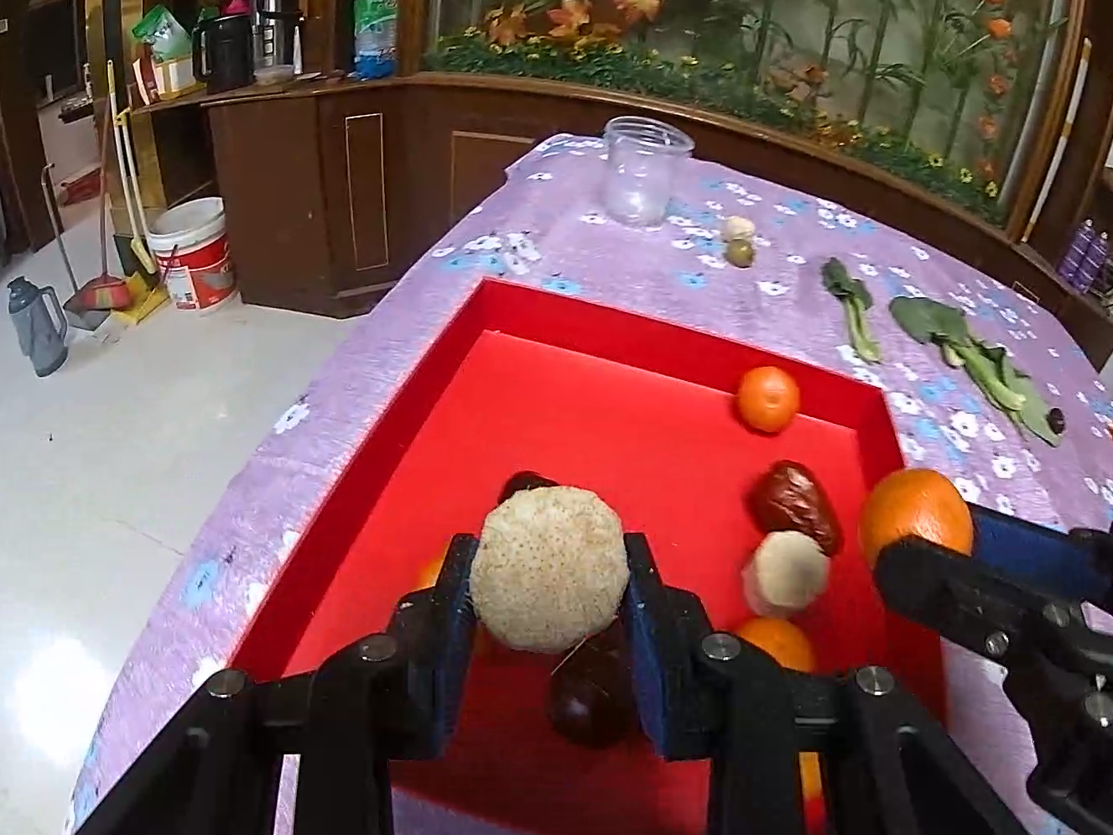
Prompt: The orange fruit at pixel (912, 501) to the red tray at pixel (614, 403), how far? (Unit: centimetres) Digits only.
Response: 16.8

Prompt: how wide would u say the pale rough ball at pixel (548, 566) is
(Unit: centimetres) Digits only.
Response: 3.1

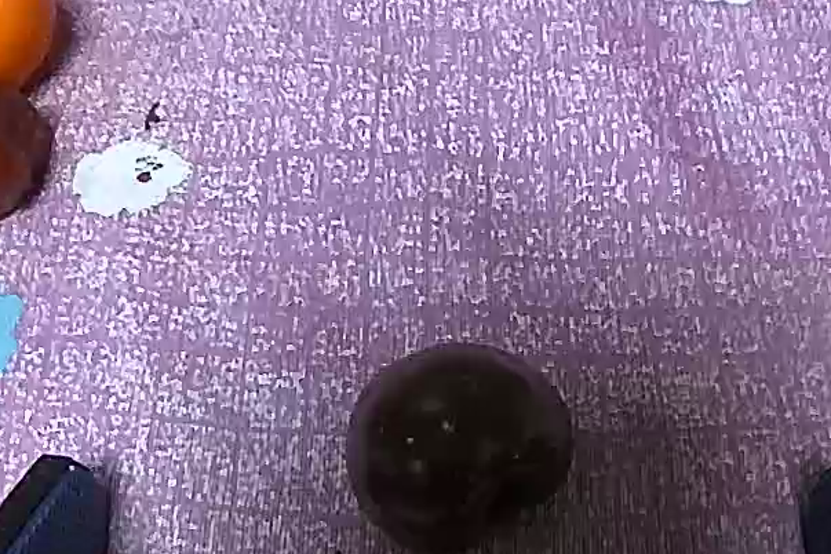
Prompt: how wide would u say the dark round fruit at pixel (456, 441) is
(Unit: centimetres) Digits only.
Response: 2.8

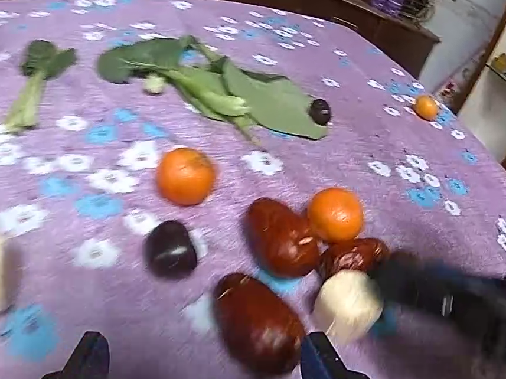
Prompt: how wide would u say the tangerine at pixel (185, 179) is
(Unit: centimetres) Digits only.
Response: 3.2

